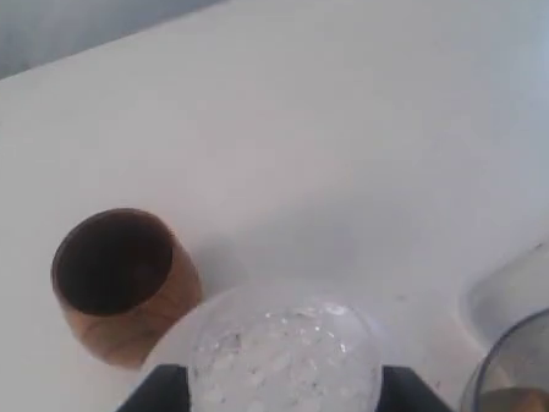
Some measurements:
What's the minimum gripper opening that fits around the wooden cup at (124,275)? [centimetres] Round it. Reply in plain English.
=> The wooden cup at (124,275) has a width of 7 cm.
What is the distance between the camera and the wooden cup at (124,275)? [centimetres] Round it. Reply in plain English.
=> From where the picture was taken, the wooden cup at (124,275) is about 35 cm away.
